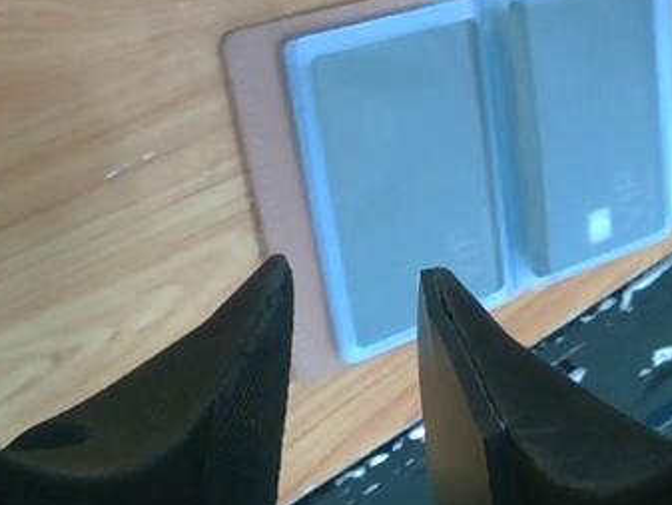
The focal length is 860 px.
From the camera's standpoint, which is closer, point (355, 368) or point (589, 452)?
point (589, 452)

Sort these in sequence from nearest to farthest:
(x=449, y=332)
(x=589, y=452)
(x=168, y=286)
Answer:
(x=589, y=452) < (x=449, y=332) < (x=168, y=286)

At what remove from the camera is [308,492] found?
27.2 centimetres

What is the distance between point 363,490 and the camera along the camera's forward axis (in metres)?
0.282

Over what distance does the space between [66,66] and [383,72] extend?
3.23 inches

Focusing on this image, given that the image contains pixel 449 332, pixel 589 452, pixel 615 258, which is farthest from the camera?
pixel 615 258

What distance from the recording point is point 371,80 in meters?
0.230

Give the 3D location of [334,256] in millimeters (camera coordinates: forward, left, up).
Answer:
(241, 0, -1)

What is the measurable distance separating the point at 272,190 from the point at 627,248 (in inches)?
4.97

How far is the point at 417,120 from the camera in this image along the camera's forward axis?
0.786 feet

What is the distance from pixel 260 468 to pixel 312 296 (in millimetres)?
140

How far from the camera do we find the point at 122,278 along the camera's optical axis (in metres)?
0.224

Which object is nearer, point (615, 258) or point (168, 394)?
point (168, 394)

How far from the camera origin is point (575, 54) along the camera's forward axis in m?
0.256

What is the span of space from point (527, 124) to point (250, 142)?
0.085m

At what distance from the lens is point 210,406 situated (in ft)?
0.284

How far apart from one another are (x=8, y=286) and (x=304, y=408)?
94 mm

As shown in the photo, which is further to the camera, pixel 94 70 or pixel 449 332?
pixel 94 70

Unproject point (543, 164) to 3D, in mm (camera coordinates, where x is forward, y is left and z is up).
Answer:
(262, -64, 27)

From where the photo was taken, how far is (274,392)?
0.120m

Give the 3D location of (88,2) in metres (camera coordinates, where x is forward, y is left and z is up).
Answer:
(0.200, 0.058, 0.059)

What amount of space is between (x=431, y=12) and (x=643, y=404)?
0.598ft

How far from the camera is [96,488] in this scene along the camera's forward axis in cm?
4.4
